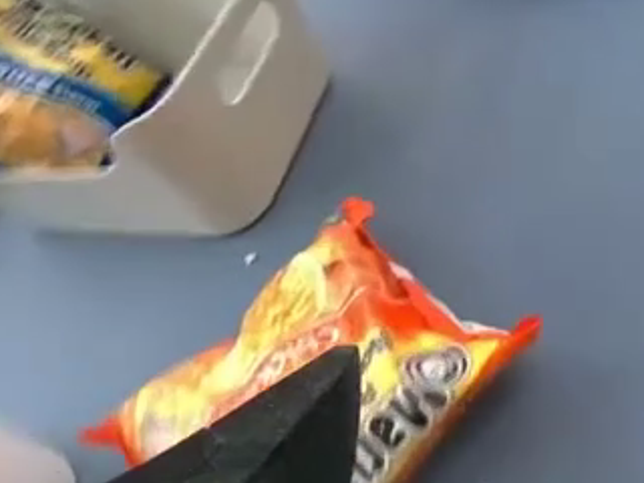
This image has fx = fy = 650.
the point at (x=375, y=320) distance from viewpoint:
21 centimetres
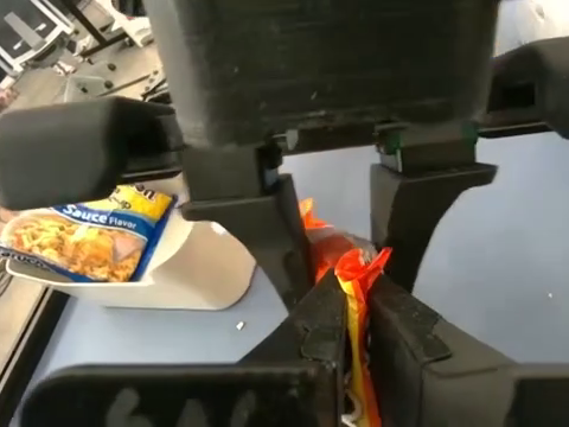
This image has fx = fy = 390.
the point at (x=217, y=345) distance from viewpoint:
28 centimetres
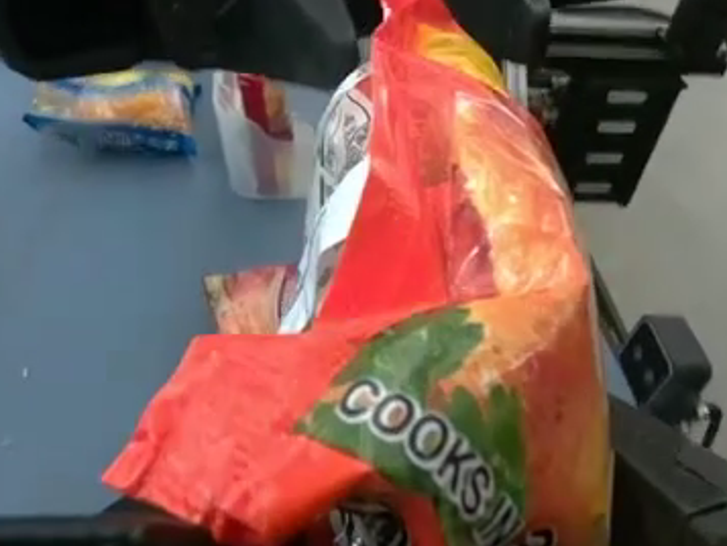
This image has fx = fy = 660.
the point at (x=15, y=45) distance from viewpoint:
16 centimetres
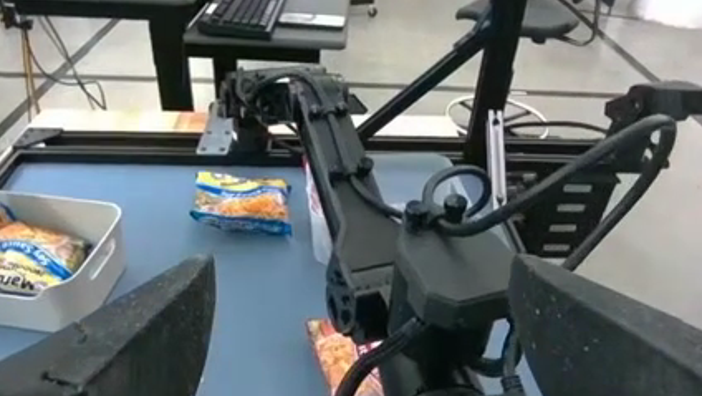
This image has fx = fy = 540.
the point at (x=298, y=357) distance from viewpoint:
55 centimetres
